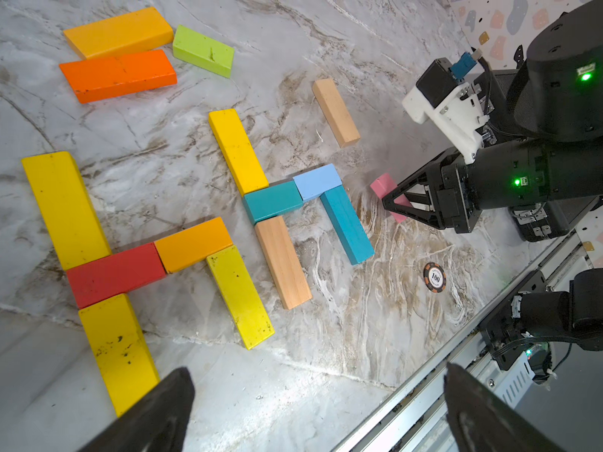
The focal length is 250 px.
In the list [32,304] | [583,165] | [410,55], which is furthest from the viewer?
[410,55]

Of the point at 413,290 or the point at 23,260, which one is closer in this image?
the point at 23,260

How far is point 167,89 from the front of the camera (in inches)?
11.33

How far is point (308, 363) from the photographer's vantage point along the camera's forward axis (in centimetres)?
25.7

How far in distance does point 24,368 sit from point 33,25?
283 mm

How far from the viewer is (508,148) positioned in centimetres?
21.9

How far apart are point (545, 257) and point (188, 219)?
624mm

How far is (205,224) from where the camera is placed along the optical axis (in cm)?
24.6

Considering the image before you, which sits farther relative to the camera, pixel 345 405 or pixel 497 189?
pixel 345 405

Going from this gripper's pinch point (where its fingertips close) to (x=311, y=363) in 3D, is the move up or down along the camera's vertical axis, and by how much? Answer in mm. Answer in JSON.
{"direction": "down", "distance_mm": 80}

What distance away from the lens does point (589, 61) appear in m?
0.140

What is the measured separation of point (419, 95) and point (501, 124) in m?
0.304

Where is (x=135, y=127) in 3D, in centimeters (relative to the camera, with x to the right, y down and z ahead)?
(-16.2, -9.0, 26.6)

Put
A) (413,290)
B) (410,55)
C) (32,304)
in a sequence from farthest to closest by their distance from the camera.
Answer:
(410,55) > (413,290) > (32,304)

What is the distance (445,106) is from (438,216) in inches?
3.89

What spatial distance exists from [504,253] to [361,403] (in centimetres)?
35.4

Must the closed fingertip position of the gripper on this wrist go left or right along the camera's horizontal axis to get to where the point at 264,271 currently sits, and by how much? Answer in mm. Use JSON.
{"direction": "left", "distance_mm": 44}

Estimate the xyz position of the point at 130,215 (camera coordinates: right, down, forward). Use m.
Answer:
(-0.153, -0.009, 0.241)

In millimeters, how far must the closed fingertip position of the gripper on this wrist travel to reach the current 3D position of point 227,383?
173

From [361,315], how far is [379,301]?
3.0 centimetres

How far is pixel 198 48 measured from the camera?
11.73 inches

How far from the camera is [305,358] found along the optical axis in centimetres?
25.8

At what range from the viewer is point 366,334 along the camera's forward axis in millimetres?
289

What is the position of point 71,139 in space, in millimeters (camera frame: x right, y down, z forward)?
(-204, -72, 243)

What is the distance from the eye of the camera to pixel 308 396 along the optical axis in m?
0.249

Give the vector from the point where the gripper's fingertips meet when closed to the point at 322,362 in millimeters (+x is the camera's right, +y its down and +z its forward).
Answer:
(16, 82, 169)

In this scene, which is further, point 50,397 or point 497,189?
point 497,189
